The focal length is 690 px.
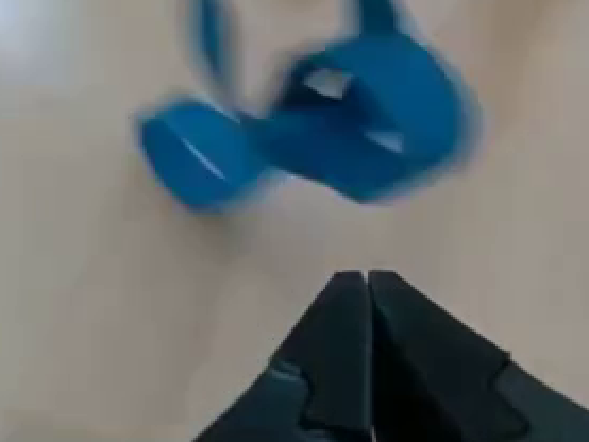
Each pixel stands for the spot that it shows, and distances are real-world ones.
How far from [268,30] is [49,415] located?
0.170 m

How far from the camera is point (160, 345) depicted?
0.203m

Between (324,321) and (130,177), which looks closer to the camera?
(324,321)

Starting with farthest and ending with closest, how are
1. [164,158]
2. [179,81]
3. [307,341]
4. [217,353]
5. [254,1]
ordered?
1. [254,1]
2. [179,81]
3. [164,158]
4. [217,353]
5. [307,341]

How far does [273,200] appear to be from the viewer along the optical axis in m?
0.232

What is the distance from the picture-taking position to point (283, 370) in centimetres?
7.3

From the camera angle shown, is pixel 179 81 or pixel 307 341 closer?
pixel 307 341

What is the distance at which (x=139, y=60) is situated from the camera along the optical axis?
27.2cm

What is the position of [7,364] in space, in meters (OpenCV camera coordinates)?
(-0.083, 0.041, 0.199)

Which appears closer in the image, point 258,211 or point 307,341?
point 307,341

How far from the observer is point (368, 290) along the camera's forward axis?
0.315 ft

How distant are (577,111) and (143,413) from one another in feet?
0.607

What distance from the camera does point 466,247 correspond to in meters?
0.222

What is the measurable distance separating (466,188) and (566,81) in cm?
6.9

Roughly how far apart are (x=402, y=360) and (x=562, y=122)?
202 mm

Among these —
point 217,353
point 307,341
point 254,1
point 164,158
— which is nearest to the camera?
point 307,341

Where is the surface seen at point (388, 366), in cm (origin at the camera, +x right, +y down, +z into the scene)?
(1.1, 1.7, 8.4)

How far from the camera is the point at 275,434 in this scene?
60 millimetres

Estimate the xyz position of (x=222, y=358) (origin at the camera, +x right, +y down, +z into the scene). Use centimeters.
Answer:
(-2.1, 3.9, 20.1)

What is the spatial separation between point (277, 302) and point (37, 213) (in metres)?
0.087

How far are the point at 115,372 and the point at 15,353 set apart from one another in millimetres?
30

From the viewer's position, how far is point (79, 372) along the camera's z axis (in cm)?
19.8

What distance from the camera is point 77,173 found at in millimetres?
239
